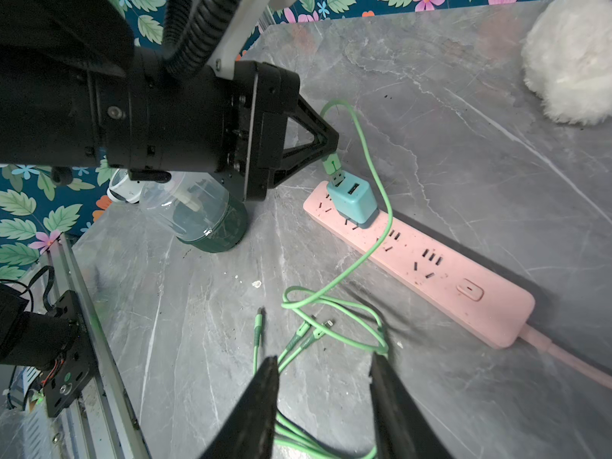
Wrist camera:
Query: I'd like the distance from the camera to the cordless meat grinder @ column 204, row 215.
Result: 30.9cm
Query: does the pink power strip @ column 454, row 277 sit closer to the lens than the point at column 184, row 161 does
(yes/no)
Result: no
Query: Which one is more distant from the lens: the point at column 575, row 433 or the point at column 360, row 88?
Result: the point at column 360, row 88
